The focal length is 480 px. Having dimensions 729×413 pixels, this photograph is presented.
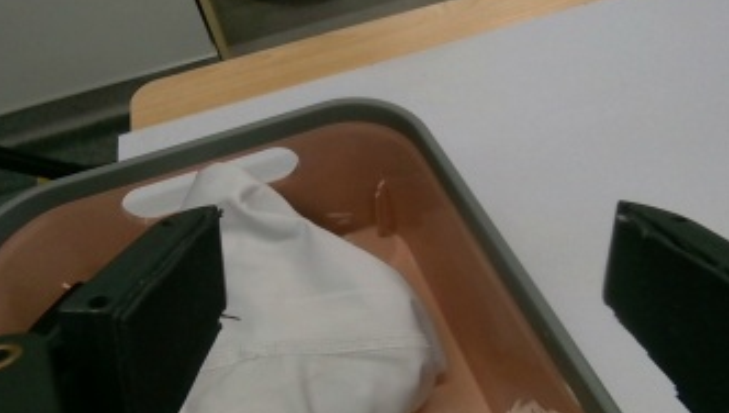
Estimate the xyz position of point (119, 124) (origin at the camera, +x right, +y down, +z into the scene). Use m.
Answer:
(-0.678, -0.229, 1.305)

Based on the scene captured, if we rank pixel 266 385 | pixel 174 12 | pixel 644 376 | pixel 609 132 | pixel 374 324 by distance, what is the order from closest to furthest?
pixel 266 385 < pixel 374 324 < pixel 644 376 < pixel 609 132 < pixel 174 12

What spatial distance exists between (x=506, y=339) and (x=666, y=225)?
0.339ft

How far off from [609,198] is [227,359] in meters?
0.23

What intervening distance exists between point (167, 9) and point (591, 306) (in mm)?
1300

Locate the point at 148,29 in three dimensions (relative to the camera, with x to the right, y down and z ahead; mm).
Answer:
(-574, -470, 1247)

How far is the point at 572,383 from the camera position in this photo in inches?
5.49

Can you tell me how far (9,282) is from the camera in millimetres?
198

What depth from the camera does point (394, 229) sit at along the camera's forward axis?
0.27 meters

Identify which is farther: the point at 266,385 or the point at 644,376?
the point at 644,376

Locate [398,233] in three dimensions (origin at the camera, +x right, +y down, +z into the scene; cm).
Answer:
(1.9, 1.5, 27.0)

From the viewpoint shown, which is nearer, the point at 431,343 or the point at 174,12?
the point at 431,343

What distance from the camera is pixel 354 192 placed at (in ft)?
0.83

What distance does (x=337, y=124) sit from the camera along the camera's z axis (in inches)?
8.86

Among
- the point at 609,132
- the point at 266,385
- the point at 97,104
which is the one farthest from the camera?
the point at 97,104

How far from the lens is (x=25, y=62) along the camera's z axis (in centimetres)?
120.8

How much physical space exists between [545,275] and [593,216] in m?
0.05

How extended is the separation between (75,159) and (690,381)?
4.679ft

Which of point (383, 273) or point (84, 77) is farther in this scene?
point (84, 77)

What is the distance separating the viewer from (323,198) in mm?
254

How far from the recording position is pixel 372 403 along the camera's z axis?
0.17 m

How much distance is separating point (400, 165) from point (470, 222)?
61 mm

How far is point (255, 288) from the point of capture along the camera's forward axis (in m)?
0.19
